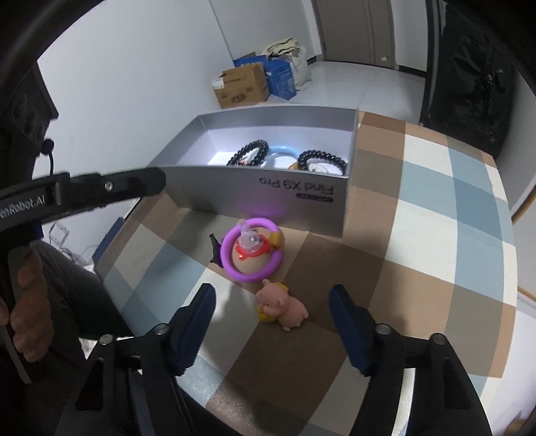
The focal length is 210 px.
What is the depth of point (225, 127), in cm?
21.4
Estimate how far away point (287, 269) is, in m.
0.150
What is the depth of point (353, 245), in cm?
14.8
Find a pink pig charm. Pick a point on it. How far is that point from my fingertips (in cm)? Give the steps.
Where the fingertips would meet: pixel (274, 290), depth: about 12.9 cm
Pink pig charm: pixel (285, 307), depth: about 11.7 cm
Ahead = object depth - fingertip depth = 11.7 - 12.9 = -1.2 cm
Right of the fingertips: about 0.6 cm
Down from the fingertips: about 0.7 cm
Total distance = sqrt(ahead^2 + right^2 + down^2) = sqrt((-1.2)^2 + 0.6^2 + 0.7^2) = 1.5 cm
